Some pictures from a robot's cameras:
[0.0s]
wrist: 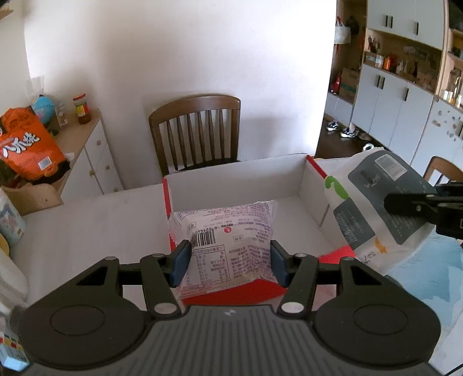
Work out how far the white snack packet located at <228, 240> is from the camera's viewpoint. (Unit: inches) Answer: 5 in.
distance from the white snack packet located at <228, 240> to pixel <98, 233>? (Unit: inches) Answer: 15 in.
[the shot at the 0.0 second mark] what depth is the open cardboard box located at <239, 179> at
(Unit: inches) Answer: 16 in.
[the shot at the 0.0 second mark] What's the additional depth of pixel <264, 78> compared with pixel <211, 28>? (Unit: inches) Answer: 9 in.
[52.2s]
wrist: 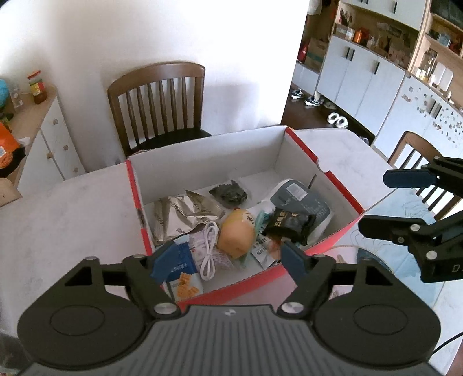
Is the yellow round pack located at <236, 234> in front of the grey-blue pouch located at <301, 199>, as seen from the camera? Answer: Yes.
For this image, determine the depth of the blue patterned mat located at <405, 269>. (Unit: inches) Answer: 12 in.
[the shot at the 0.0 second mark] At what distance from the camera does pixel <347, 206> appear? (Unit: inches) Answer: 7 in.
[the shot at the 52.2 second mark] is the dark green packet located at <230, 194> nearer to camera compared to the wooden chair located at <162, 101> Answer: Yes.
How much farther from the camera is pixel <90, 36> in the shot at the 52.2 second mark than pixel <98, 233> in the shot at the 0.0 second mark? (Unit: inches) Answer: 7 in.
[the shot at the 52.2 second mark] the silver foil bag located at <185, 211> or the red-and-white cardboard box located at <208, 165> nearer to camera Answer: The silver foil bag.
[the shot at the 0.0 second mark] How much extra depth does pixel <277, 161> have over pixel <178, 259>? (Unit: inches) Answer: 11 in.
